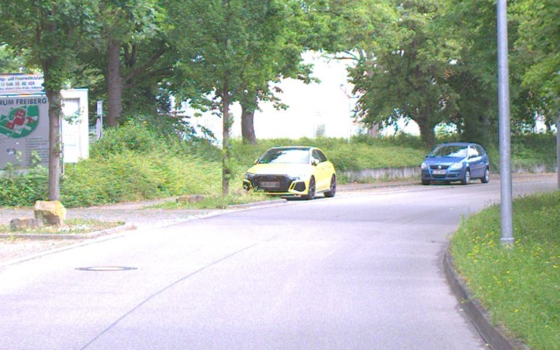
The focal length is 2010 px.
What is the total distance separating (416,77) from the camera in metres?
78.5

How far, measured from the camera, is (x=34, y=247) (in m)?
29.6

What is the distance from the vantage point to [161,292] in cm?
2127

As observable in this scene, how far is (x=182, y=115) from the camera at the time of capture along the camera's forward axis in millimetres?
68166

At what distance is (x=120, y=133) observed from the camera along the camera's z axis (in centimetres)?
5701

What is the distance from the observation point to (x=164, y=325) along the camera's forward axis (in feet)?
57.1

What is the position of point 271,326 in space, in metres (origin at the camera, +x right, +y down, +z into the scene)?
(-0.07, 1.30, 17.43)

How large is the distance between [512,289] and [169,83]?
54.0 m

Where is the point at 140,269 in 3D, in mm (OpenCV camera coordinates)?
(-1719, 1168, 24789)

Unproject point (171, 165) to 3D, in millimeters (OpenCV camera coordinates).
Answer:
(-2981, -266, 55109)

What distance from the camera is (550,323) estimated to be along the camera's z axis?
45.7 feet

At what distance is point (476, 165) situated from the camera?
70.3 metres

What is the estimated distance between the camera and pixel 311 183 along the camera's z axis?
5286cm
